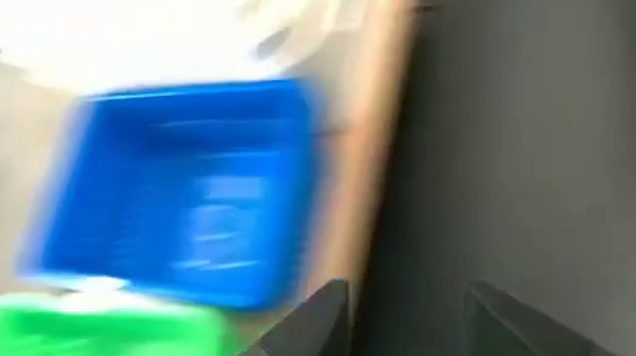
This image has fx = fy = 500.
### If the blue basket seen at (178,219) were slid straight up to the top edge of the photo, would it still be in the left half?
yes

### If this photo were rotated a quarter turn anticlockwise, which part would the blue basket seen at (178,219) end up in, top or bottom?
bottom

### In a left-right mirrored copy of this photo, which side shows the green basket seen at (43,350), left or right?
right

